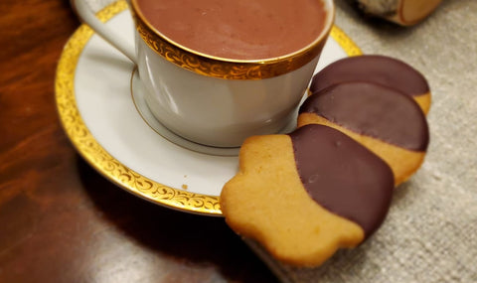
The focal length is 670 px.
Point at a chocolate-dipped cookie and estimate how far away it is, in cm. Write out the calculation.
Position in the image: (306, 193)
Opposite edges: (221, 199), (392, 189)
Apparent size = √((392 - 221)² + (199 - 189)²) = 171 px
Actual size ≈ 6.2 cm
Depth = focal length · actual size / apparent size = 670 · 6.2 / 171 = 24.3 cm
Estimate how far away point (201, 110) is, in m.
0.263
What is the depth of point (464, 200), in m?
0.303
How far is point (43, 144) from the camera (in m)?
0.302
